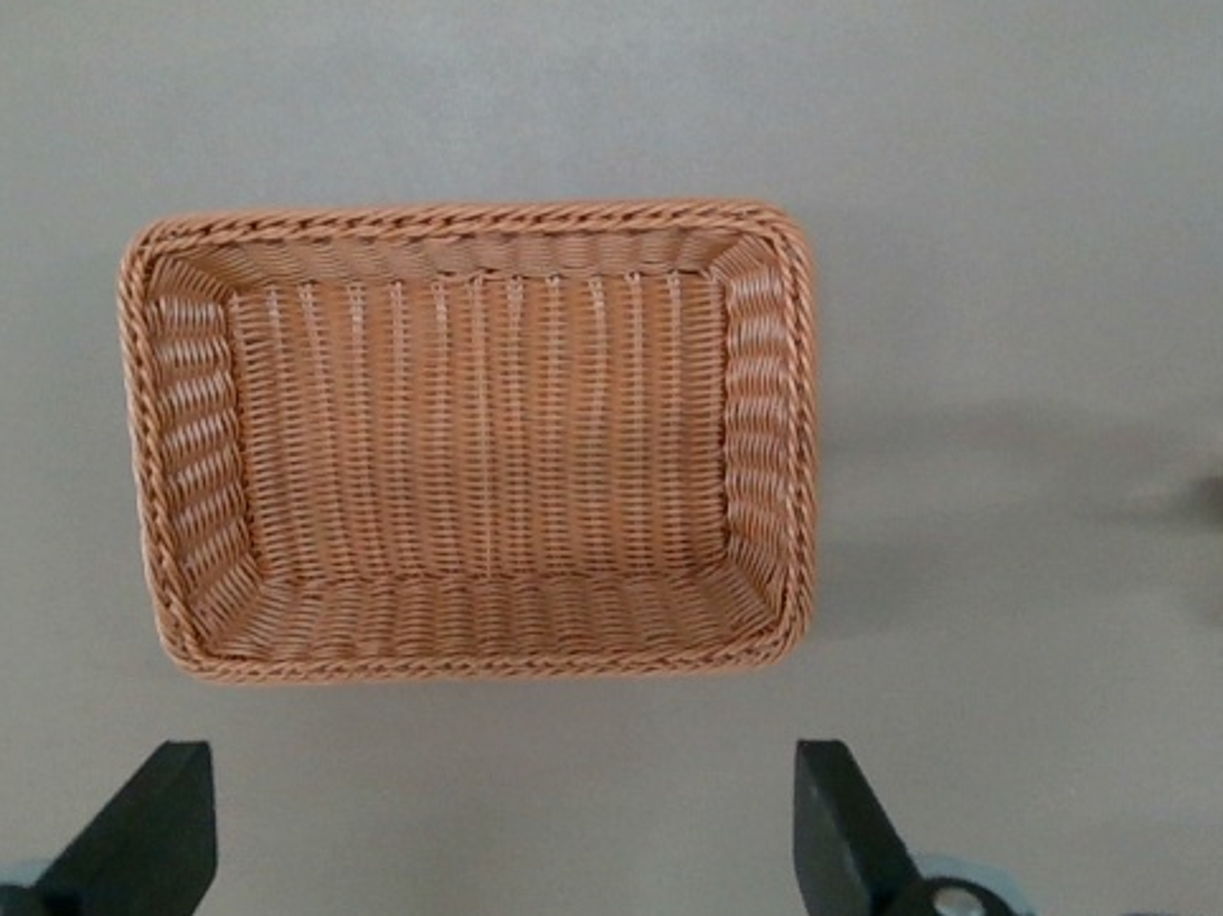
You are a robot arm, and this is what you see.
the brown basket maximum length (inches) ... 13.3
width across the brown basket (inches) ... 9.5
